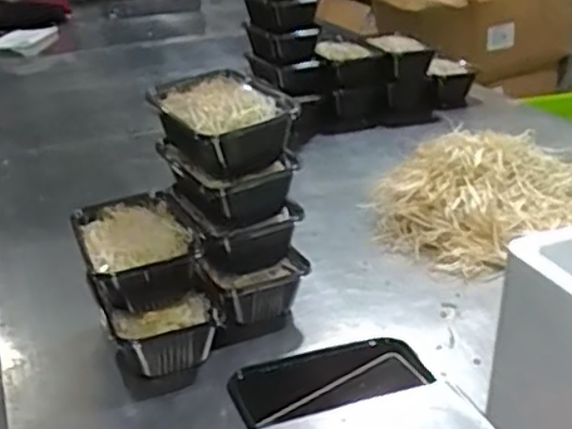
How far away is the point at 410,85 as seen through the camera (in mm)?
1517

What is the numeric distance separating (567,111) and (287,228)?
1100 mm

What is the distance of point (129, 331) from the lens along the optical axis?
78.6 cm

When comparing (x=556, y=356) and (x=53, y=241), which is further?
(x=53, y=241)

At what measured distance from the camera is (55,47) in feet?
7.056

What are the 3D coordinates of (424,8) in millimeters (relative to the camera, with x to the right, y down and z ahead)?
(447, -666, 2425)

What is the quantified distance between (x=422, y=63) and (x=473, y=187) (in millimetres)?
494

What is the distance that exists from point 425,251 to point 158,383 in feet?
1.378

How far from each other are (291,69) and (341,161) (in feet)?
0.684

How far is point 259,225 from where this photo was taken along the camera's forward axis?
0.849 metres

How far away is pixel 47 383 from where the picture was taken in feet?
2.633

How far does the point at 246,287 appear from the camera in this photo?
85.1 cm

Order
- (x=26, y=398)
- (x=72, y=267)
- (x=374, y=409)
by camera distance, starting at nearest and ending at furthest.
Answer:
(x=374, y=409), (x=26, y=398), (x=72, y=267)

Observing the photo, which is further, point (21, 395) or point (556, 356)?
point (21, 395)

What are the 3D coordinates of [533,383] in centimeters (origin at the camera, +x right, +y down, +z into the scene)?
(21.3, 14.5, 64.6)

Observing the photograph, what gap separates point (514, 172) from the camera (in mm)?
1155

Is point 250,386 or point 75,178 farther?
point 75,178

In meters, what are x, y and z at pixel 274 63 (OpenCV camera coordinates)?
(-0.022, -0.277, 1.362)

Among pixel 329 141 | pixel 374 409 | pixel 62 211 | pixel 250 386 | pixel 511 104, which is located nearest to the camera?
pixel 374 409

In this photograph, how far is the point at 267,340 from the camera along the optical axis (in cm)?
86.0

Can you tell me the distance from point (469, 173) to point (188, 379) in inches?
20.76

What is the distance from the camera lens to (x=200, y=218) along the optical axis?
0.887 metres

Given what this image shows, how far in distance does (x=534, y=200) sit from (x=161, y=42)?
1427 mm
